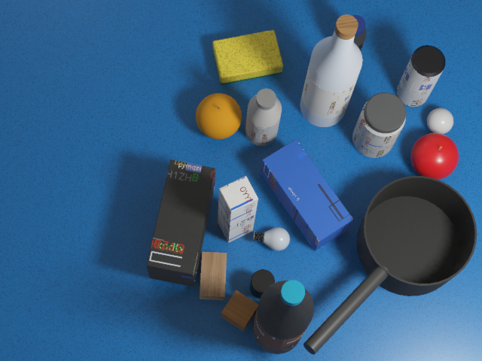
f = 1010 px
Input: distance from camera to the box located at <181, 222>?
A. 1.51 m
B. 0.73 m
Output: A.
Input: Is it more than 0.66 m from the camera to the surface at <346, 95>?
A. No
B. Yes
Output: B.
Input: How far away from the viewer does the ball located at <440, 120> sit?
A. 2.83 m
B. 4.94 m
C. 1.62 m
D. 0.93 m
Output: C.
Input: The bottle located at <332, 75> is how far from the ball located at <440, 120>?
A. 0.76 m
B. 0.25 m
C. 0.43 m
Output: B.
